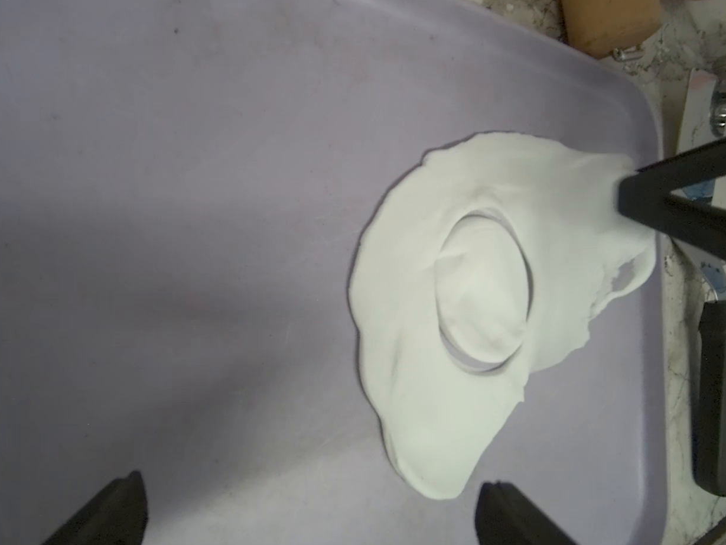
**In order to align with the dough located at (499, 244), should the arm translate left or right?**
Right

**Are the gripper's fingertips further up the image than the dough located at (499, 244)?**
No

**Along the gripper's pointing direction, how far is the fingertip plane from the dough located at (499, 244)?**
Roughly 0.116 m

